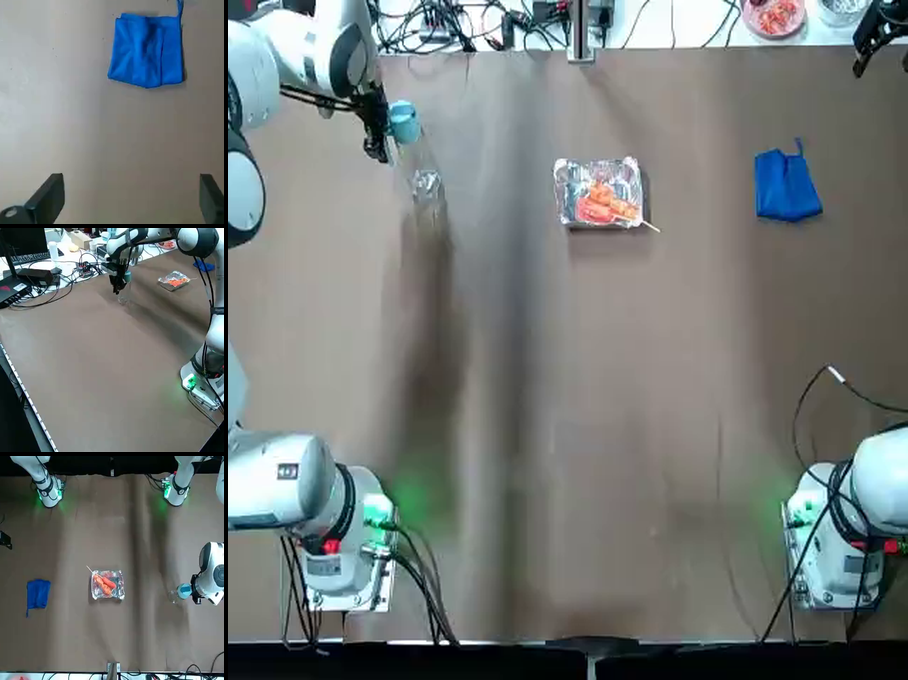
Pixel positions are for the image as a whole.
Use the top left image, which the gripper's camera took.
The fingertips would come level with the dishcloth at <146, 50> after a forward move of 35.3 cm.
